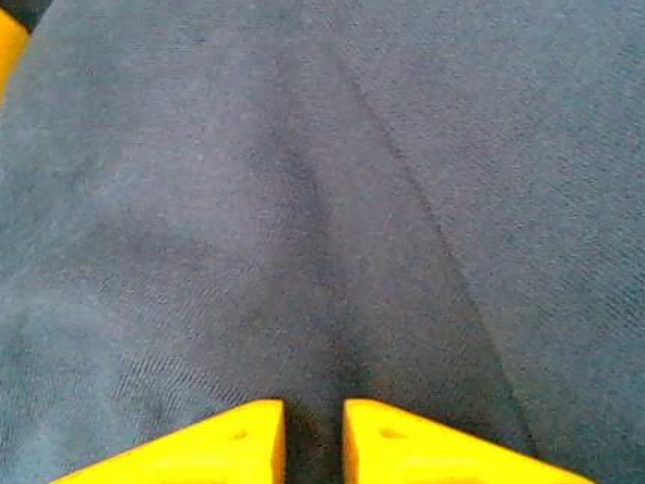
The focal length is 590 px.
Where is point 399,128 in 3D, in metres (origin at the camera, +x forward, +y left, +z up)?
(0.095, -0.012, 0.018)

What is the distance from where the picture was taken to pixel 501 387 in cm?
9.2

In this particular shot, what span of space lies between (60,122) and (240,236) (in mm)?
46

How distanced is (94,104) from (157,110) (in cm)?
1.4

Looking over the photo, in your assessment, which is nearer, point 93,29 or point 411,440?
point 411,440

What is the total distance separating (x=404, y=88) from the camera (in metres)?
0.092

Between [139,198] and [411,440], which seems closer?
[411,440]

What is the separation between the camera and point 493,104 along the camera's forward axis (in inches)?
3.45

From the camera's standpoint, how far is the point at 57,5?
0.112m

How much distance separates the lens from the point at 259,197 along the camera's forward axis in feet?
0.322

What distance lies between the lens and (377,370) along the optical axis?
0.097 meters

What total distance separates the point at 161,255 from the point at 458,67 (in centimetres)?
5.8

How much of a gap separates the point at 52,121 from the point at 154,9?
30mm

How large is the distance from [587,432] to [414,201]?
1.68 inches

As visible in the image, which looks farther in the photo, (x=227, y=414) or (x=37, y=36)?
(x=37, y=36)

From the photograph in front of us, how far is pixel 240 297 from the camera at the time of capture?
9.7 cm

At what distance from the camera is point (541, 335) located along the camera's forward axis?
89mm

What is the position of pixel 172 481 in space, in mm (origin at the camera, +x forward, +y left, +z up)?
(72, 18, -29)

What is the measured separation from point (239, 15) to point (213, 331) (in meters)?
0.055

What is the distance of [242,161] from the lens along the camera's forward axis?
0.099 meters

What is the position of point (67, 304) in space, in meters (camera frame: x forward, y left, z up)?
(0.104, 0.046, -0.011)
